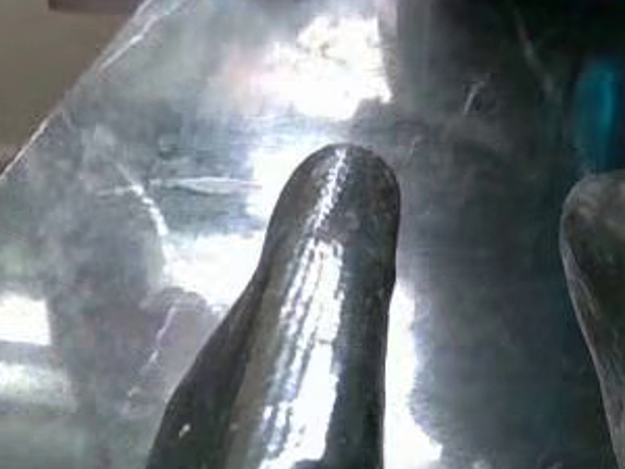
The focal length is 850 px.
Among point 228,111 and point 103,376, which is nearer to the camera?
point 103,376

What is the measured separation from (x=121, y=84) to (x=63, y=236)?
6.1 centimetres

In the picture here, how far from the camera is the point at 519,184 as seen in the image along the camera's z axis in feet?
0.571

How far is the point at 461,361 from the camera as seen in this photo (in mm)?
138

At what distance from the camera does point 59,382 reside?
13.8cm

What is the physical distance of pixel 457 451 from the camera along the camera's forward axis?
0.125 m

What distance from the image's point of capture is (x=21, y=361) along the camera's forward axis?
0.141m

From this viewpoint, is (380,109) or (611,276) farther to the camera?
(380,109)

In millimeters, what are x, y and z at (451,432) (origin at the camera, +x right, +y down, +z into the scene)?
(21, 30, 128)

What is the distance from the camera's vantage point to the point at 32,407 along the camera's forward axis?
0.134 metres

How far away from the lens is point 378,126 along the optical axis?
192 mm

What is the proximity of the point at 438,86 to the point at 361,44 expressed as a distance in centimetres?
2.9

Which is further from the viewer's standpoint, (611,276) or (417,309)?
(417,309)

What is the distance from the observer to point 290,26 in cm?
23.2

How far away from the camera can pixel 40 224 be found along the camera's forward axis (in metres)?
0.166

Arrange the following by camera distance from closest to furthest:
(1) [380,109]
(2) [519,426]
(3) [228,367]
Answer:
1. (3) [228,367]
2. (2) [519,426]
3. (1) [380,109]

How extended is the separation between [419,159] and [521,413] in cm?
6.9

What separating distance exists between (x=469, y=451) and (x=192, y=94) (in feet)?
0.381

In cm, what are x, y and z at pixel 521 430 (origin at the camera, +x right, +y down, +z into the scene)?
(3.2, 3.0, 12.8)

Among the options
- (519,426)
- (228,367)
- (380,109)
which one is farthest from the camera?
(380,109)

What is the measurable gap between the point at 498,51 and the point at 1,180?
127 millimetres

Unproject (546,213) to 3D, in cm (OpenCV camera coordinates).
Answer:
(4.8, -0.4, 16.7)

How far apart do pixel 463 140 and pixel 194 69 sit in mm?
73
